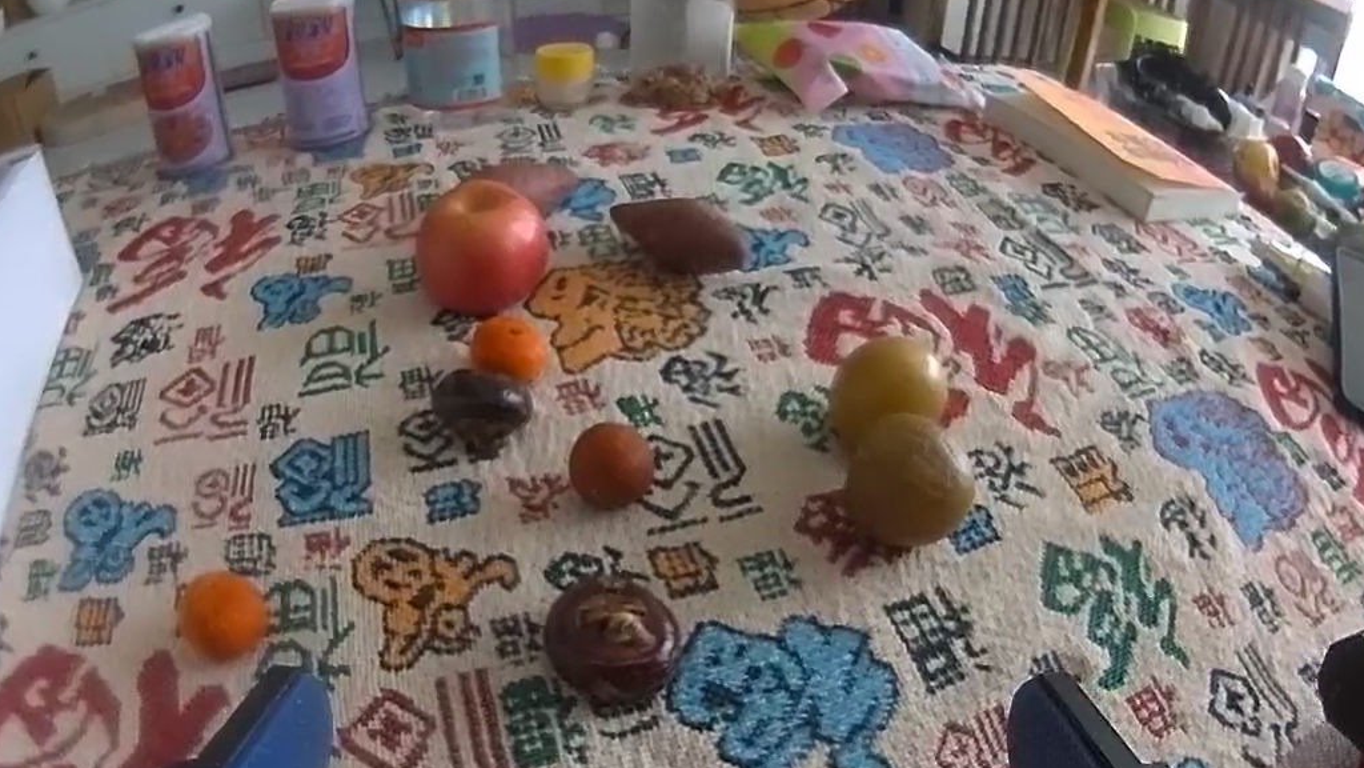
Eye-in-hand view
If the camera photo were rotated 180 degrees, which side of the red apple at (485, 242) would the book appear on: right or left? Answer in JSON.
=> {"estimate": "left"}
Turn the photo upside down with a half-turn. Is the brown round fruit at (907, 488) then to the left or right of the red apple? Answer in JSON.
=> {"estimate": "left"}
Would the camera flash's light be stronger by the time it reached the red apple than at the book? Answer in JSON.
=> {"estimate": "yes"}
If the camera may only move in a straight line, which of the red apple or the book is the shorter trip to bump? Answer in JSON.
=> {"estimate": "the red apple"}
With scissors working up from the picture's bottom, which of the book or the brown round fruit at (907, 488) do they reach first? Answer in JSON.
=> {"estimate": "the brown round fruit"}
